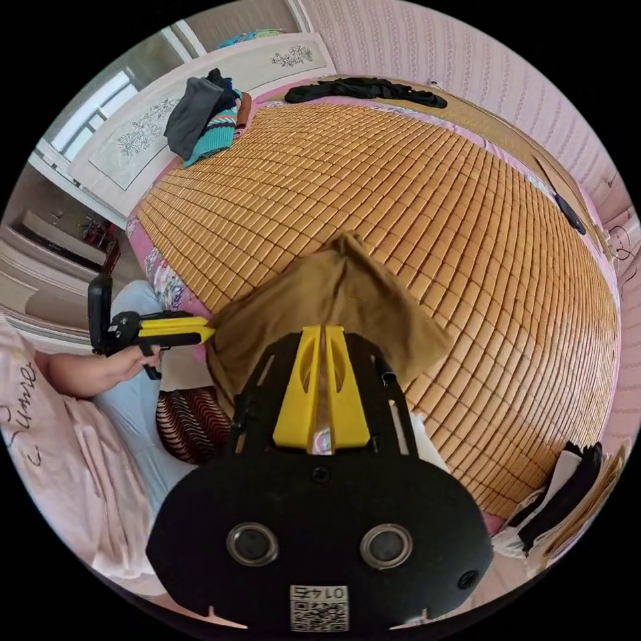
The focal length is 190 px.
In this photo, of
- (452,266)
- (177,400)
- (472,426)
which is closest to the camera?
(472,426)

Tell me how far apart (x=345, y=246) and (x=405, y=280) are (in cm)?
9.8

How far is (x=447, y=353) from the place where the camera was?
0.210m

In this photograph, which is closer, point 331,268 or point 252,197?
point 331,268

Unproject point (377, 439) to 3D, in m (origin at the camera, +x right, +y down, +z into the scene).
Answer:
(0.019, 0.039, 0.057)

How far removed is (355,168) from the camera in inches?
11.85

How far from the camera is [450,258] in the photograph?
0.232 m

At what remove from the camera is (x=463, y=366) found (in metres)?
0.204

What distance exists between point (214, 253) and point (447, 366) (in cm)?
42.4

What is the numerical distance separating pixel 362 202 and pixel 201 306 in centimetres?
33.9

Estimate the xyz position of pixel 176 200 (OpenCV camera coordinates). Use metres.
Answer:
(-0.457, -0.396, 0.401)

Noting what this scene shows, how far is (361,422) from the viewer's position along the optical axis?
0.063 meters

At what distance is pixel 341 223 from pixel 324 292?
0.127 metres

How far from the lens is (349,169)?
11.93 inches

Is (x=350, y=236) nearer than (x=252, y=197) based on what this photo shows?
Yes

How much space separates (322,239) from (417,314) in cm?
17.9

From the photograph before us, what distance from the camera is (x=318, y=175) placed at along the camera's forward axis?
1.017ft

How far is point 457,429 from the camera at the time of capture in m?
0.190

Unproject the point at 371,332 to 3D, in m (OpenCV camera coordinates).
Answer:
(0.061, 0.007, 0.232)

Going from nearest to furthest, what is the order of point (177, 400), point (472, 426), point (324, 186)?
point (472, 426) → point (324, 186) → point (177, 400)

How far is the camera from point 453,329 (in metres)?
0.213

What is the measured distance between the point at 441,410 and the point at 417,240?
0.244m
